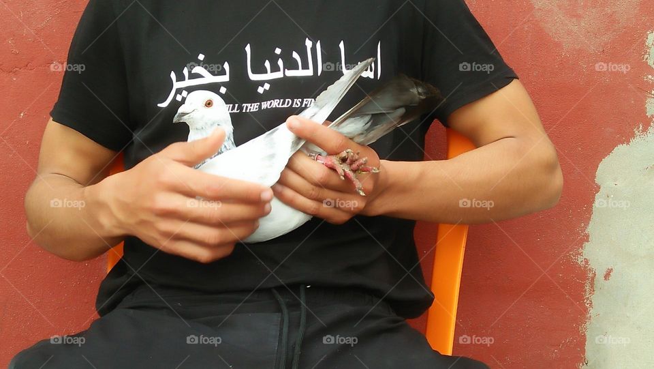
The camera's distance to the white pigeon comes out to 96.6cm.
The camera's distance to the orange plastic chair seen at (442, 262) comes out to 117.9cm.
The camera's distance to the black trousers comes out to 94.3cm.
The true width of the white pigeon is 11.6cm.
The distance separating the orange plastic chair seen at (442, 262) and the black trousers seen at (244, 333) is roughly 33.6cm.
